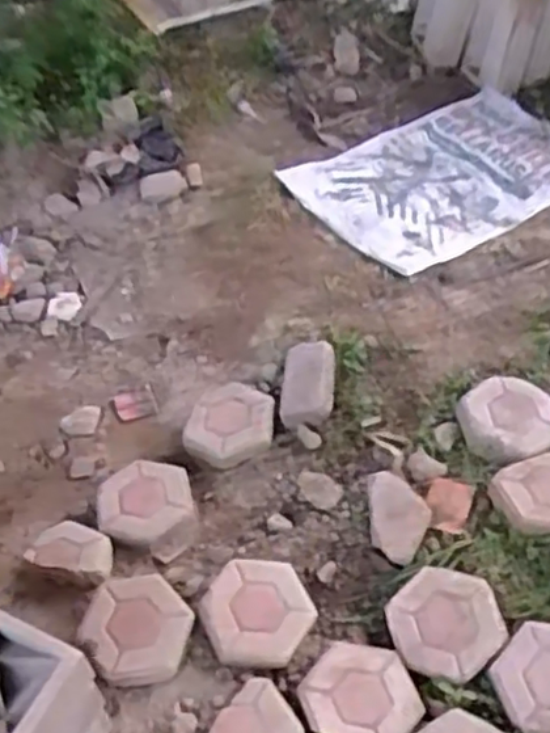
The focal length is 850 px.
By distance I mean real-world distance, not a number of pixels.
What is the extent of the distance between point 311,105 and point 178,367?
1072 mm

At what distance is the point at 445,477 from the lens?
69.27 inches

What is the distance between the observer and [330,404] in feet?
6.190

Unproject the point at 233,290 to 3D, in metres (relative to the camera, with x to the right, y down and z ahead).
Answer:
(-0.107, -0.192, 2.188)

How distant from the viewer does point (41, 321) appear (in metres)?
2.165

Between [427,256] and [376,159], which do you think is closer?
[427,256]

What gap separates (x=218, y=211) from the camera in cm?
235.4

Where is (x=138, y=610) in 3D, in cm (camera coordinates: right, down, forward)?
(-25.8, 46.0, 156.3)

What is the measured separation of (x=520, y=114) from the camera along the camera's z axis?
2.740 meters

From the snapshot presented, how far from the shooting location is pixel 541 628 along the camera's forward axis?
1546 millimetres

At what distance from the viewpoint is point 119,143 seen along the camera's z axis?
2.434 meters

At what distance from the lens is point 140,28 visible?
2.576 meters

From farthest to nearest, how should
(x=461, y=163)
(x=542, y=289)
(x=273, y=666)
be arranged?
(x=461, y=163) > (x=542, y=289) > (x=273, y=666)

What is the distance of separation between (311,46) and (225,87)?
0.315m

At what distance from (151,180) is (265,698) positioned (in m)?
1.566

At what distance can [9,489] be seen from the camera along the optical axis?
1.864 meters

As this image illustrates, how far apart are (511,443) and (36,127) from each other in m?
1.493

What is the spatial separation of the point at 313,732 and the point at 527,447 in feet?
2.356

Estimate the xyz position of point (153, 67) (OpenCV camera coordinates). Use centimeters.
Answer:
(-35.2, -85.7, 250.1)

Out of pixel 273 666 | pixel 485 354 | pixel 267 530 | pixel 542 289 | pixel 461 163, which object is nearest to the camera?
pixel 273 666

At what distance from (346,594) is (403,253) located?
38.86 inches

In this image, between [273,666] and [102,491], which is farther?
[102,491]
